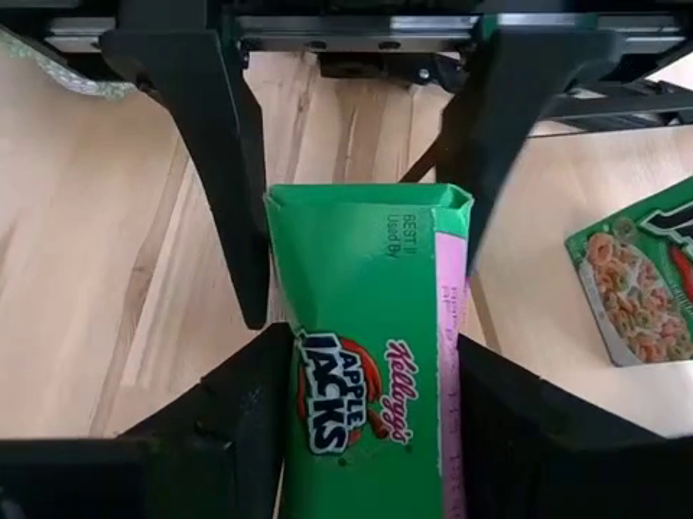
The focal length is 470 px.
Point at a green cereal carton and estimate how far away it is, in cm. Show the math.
Position in the image: (673, 258)
Endpoints: (668, 190), (684, 359)
Size in pixels = sqrt((684 - 668)**2 + (359 - 190)**2) = 170 px
Real size ~ 7.5 cm
Distance = focal length * real size / size in pixels = 470 * 7.5 / 170 = 20.7 cm
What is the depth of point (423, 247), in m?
0.084
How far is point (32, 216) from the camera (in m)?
0.348
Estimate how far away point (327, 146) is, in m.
0.421
